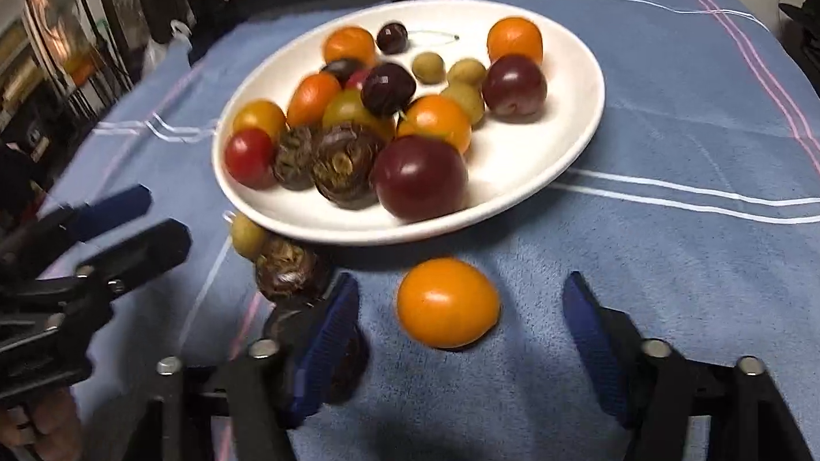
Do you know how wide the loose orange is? Maybe 4.0 cm.
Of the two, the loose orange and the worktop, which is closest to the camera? The loose orange is the nearer one.
